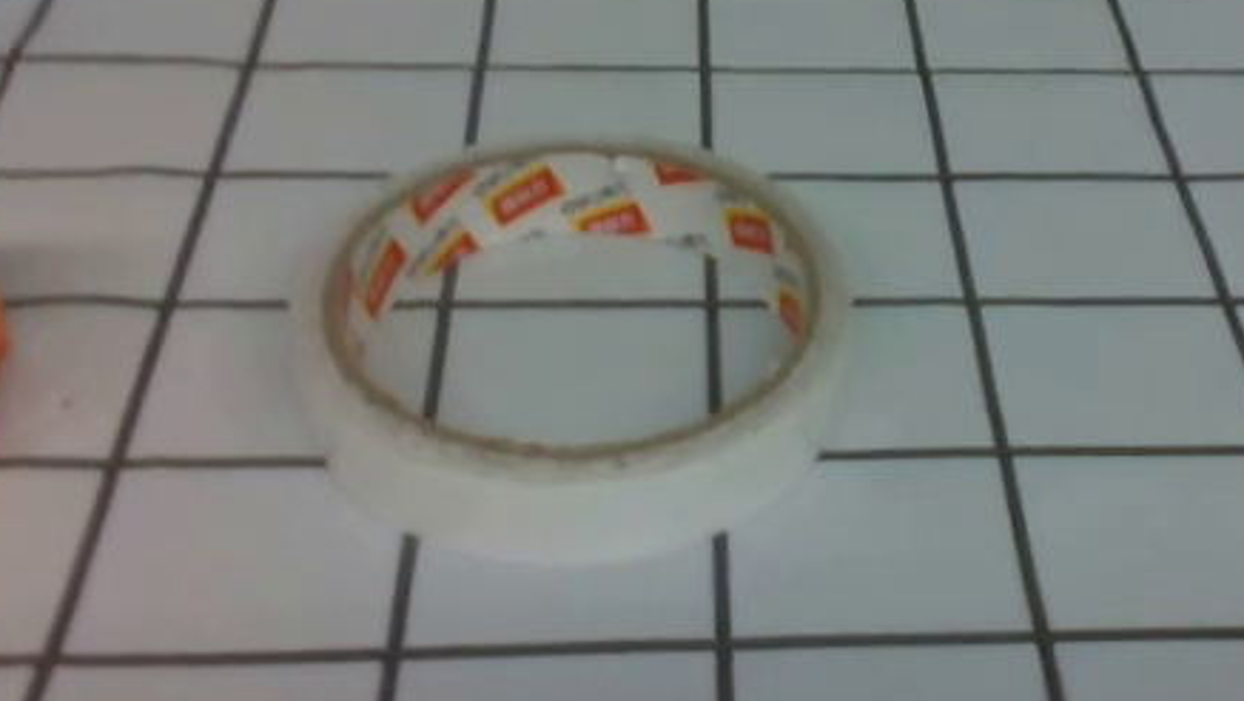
[INFO] the tape roll at [488, 494] width across: 4 in
[INFO] the tape roll at [488, 494] camera range: 10 in
